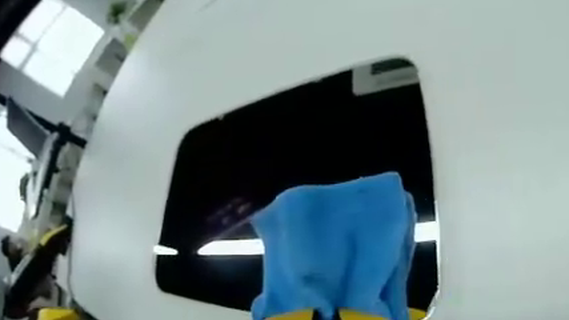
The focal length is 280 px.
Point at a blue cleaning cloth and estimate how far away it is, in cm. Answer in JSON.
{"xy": [337, 242], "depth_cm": 11.2}
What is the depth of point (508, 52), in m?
0.131
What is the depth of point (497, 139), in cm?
12.3
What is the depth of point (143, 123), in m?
0.377
